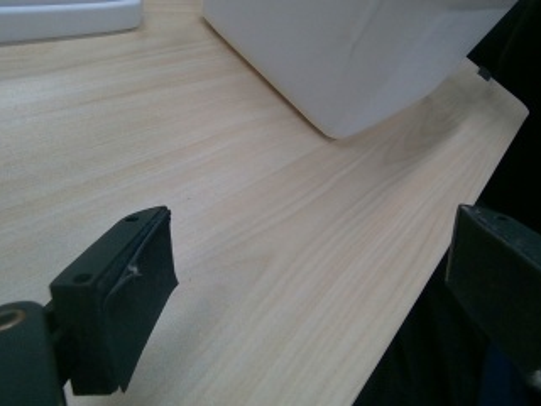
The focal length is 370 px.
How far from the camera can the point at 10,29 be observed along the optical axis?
0.214 m

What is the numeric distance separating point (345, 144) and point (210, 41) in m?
0.142

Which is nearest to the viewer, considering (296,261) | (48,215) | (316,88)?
(48,215)

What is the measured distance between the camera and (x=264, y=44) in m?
0.280

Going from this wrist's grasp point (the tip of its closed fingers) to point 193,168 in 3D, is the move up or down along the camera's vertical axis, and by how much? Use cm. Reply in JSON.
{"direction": "up", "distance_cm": 2.8}

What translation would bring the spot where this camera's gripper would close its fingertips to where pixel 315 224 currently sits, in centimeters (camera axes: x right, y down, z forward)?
(1.7, 0.6, 11.8)

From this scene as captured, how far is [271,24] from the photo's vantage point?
267 mm

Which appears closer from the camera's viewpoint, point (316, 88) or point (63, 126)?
point (63, 126)

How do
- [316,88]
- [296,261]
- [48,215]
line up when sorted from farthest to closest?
1. [316,88]
2. [296,261]
3. [48,215]

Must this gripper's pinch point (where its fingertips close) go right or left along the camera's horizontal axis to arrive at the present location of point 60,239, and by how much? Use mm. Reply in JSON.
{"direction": "left", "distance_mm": 105}

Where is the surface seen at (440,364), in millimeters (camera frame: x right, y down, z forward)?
(127, 121, 271)

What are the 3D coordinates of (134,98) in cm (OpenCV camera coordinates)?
(-8.6, -6.6, 23.2)

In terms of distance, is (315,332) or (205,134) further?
(205,134)

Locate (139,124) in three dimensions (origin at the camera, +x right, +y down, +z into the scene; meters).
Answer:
(-0.079, -0.047, 0.221)

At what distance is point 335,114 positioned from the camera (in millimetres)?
267

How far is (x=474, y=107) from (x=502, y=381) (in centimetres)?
33.9

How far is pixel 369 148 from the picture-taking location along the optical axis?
31.0cm

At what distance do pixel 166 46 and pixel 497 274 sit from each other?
27.1 centimetres

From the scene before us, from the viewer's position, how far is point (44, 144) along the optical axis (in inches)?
7.40

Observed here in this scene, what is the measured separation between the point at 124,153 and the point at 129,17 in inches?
4.78

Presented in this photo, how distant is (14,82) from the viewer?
0.203 m

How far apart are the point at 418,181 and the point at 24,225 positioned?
0.901 ft

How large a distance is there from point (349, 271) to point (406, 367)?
0.342 ft

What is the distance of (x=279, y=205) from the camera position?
230mm

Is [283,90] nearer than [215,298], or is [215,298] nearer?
[215,298]

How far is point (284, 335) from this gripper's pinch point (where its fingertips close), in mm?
88

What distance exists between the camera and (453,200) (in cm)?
31.5
